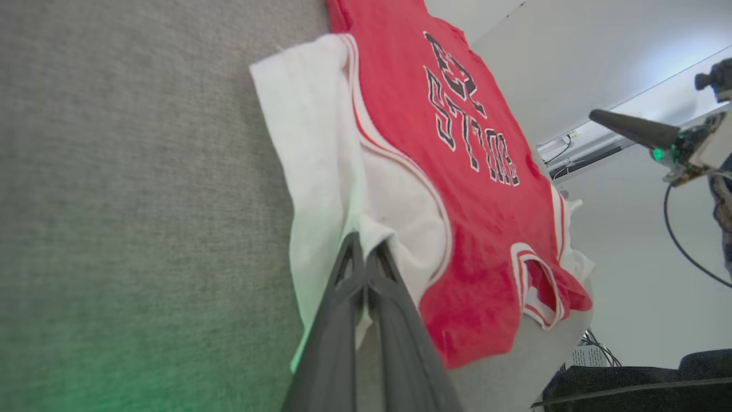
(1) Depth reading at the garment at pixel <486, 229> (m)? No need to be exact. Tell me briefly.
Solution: Approximately 0.18 m.
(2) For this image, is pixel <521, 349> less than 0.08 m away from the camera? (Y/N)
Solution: N
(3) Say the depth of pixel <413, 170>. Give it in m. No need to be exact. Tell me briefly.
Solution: It's about 0.13 m away.
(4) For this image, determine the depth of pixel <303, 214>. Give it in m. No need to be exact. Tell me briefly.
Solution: It's about 0.10 m away.
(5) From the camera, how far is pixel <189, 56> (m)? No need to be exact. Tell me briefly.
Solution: The camera is 0.10 m from pixel <189, 56>.
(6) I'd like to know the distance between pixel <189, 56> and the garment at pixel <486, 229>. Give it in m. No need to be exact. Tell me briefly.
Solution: Looks like 0.18 m.
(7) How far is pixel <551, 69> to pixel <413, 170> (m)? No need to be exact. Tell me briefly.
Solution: They're about 1.06 m apart.
